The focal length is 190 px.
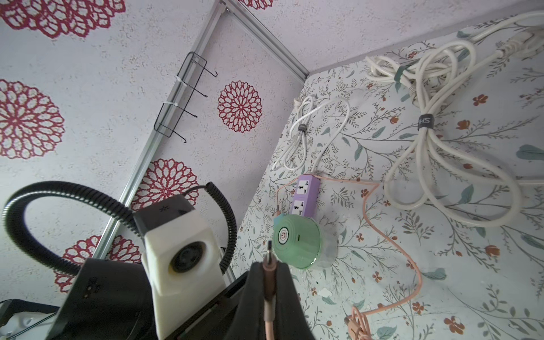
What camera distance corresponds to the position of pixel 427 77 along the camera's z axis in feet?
1.064

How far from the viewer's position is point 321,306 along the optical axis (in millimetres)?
361

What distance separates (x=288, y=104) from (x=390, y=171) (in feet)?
1.763

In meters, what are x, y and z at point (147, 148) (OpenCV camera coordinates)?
(-0.365, -0.049, 0.568)

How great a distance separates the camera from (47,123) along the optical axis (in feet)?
1.554

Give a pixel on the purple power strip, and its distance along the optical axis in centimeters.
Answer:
(306, 193), 46.0 centimeters

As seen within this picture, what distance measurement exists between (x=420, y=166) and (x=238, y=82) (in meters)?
0.591

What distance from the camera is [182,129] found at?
623 millimetres

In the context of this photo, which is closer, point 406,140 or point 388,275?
point 388,275

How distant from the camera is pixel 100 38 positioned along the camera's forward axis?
0.490 m

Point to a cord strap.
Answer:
[425, 121]

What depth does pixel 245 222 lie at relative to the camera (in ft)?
2.265

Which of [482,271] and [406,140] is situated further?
[406,140]

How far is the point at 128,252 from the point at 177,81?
533 millimetres

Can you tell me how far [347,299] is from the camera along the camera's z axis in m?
0.330

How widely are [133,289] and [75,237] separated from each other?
614 mm

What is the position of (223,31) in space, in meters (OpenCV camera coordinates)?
(-0.151, -0.413, 0.625)

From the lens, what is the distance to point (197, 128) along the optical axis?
644 millimetres

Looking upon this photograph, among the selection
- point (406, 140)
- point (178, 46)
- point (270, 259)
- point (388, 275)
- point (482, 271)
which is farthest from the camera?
point (178, 46)
